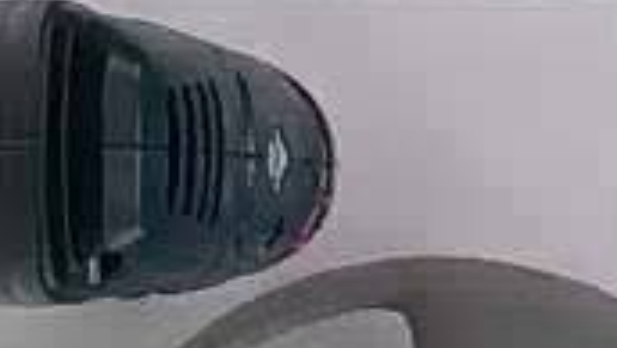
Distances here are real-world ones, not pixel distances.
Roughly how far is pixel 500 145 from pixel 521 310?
0.114 metres

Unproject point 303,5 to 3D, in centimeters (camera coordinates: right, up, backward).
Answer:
(-0.3, 7.4, -34.2)

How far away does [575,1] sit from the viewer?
0.353 meters

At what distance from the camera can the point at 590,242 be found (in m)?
0.371

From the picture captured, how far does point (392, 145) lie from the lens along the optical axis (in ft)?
1.169

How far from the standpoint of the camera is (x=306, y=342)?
368 millimetres

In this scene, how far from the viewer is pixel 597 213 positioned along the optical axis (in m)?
0.369

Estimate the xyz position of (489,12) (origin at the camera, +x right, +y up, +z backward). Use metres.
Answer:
(0.078, 0.071, -0.350)

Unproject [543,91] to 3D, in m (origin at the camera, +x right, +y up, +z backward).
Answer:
(0.102, 0.037, -0.358)

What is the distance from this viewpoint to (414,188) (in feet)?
1.182

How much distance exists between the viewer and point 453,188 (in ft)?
1.187

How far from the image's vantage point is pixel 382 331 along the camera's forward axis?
372mm

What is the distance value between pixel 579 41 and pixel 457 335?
0.162 m

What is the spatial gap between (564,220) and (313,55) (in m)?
0.137

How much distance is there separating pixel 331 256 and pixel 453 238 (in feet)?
0.184

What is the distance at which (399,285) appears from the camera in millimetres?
271
